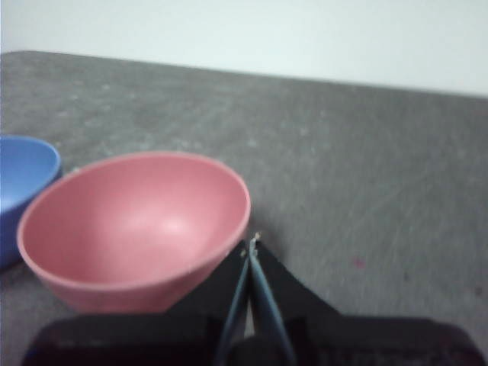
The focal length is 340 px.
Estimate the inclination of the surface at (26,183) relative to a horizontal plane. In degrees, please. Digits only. 64
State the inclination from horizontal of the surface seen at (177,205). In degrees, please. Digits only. 60
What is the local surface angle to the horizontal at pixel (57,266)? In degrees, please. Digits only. 67
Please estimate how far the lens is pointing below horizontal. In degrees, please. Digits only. 33
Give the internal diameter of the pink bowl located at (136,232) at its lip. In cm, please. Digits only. 14.8
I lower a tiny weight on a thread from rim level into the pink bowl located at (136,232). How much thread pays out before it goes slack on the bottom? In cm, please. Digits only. 7.0
